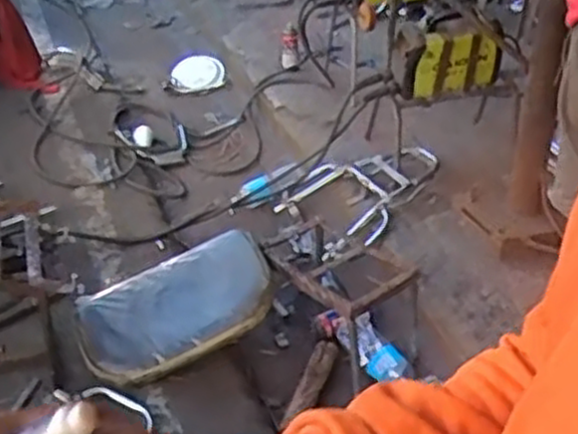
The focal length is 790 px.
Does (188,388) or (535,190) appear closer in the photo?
(188,388)

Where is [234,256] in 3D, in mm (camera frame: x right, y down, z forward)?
(-138, 99, 1989)

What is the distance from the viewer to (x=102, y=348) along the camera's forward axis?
1920mm

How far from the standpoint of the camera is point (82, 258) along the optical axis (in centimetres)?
222.9

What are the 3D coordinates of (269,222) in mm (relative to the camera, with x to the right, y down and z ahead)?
(-64, 18, 2528)

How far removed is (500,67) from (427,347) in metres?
0.966

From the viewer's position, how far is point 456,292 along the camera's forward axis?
6.813ft

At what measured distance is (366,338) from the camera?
2.030m

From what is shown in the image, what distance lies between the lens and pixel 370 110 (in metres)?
2.608

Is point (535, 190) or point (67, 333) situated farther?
point (535, 190)

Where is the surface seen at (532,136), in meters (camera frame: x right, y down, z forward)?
(0.656, -0.216, 2.125)

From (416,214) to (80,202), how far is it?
104.6cm

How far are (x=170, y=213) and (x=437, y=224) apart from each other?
0.876 meters

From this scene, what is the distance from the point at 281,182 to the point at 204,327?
2.640 feet

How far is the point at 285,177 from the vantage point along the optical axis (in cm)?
259.3

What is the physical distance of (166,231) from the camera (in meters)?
2.486

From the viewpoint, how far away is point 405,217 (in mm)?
2334

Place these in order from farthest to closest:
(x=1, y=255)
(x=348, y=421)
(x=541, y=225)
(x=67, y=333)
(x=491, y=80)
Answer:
(x=491, y=80)
(x=541, y=225)
(x=67, y=333)
(x=1, y=255)
(x=348, y=421)

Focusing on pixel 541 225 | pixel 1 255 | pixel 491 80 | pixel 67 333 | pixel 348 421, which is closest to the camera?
pixel 348 421

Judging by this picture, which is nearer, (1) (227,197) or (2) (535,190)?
(2) (535,190)

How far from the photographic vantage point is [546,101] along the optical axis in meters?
2.075

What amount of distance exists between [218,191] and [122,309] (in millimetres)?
879

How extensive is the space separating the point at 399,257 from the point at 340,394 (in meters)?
0.478
